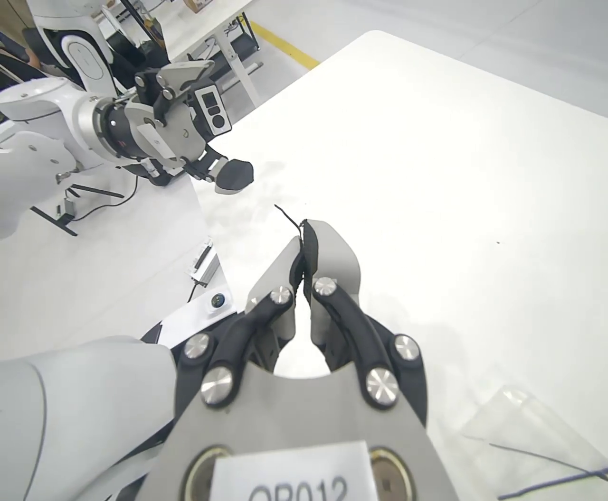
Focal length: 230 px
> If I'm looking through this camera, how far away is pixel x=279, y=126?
The camera is 488 mm from pixel x=279, y=126.
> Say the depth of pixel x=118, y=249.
Estimated at 1616 mm.
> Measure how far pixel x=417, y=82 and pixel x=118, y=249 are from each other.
2093 mm or so.
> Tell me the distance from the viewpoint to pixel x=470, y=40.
About 1220 mm.
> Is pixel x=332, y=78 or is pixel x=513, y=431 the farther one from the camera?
Pixel x=332, y=78, I'd say.
